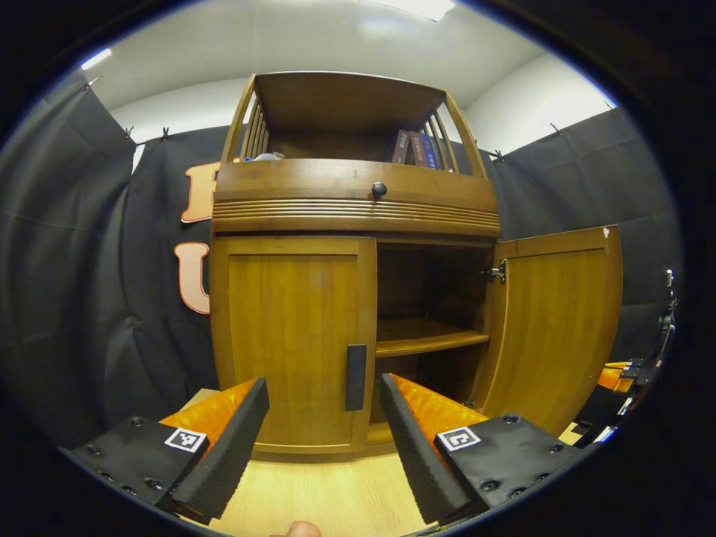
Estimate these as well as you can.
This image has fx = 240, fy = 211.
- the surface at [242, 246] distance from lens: 349 millimeters
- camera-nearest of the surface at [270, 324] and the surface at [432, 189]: The surface at [270, 324]
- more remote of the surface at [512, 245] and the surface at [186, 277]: The surface at [186, 277]
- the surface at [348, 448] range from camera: 378 millimeters
